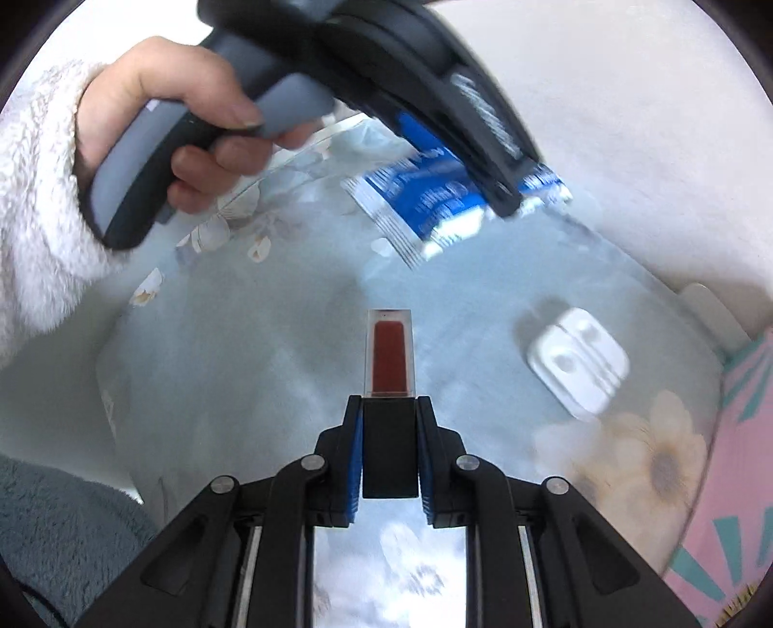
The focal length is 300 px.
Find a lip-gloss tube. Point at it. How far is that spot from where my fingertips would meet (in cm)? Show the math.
Where the fingertips would meet: at (388, 408), depth ≈ 12.9 cm
Lip-gloss tube: at (389, 357), depth ≈ 11.8 cm
Ahead = object depth - fingertip depth = 11.8 - 12.9 = -1.1 cm
Right of the fingertips ≈ 0.0 cm
Down from the fingertips ≈ -2.4 cm
Straight-line distance = sqrt(ahead^2 + right^2 + down^2) = sqrt((-1.1)^2 + 0.0^2 + (-2.4)^2) = 2.6 cm
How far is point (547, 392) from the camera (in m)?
0.144
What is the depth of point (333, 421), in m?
0.150
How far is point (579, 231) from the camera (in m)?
0.190
